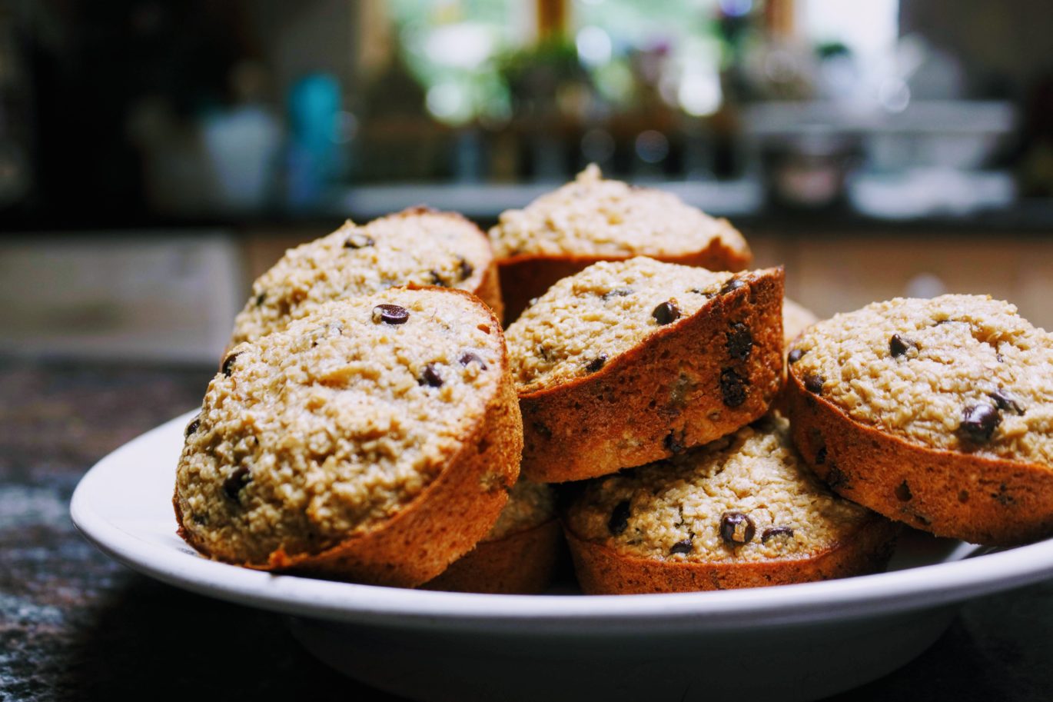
the chocolate chip muffin at 357,443 breadth (centimeters): 7
the baked muffin base at 728,574 overall length (centimeters): 7
the chocolate chip muffin at 357,443 depth (centimeters): 29
camera depth of the baked muffin base at 728,574 (centimeters): 30
